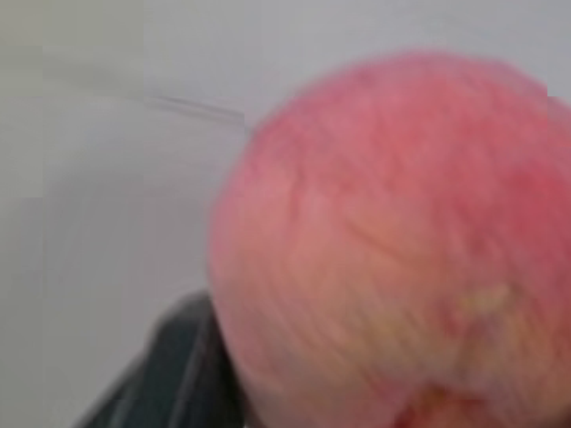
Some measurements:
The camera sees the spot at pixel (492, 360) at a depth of 59 millimetres.
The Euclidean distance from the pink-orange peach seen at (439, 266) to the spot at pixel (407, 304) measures 5 millimetres.
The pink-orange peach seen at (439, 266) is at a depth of 58 millimetres.
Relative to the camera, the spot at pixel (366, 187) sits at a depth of 62 millimetres.
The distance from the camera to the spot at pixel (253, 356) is 68 millimetres.
